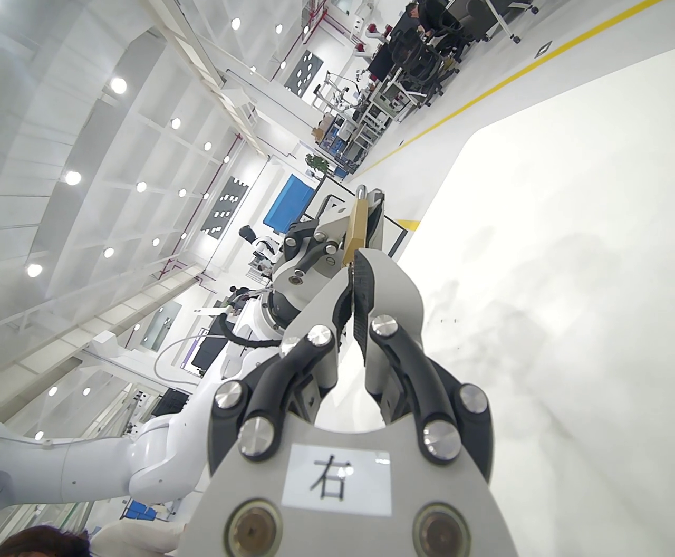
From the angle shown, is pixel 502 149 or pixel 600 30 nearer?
pixel 502 149

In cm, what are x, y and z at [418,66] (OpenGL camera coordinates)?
(122.1, 320.3, -397.4)

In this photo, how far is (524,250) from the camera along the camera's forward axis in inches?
10.33

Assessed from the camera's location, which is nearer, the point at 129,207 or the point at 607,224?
the point at 607,224

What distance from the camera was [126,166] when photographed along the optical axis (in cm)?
371.1

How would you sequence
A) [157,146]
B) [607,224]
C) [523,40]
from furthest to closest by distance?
[157,146] → [523,40] → [607,224]

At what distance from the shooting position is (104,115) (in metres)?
2.862

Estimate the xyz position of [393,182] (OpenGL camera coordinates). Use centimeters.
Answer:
(73.9, 117.7, -362.6)

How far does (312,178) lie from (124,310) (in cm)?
538.0

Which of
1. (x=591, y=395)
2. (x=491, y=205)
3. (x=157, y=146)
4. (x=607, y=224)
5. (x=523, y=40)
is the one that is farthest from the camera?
(x=157, y=146)

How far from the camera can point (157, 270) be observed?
6.003 meters

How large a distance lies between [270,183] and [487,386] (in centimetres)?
703.9

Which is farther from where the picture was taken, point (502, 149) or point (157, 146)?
point (157, 146)

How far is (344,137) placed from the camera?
601.9cm

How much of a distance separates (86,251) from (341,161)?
5364 mm

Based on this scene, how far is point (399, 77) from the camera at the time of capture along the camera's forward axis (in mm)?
4291

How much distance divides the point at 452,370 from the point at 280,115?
5983 mm

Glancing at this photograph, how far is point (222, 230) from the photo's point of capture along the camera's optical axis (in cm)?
655.6

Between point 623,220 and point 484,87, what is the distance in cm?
318.0

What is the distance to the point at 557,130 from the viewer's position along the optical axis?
0.297 metres

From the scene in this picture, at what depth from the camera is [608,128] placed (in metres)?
0.233

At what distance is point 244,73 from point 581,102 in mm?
5905

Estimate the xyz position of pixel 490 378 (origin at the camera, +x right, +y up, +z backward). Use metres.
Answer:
(0.136, -0.106, -0.229)
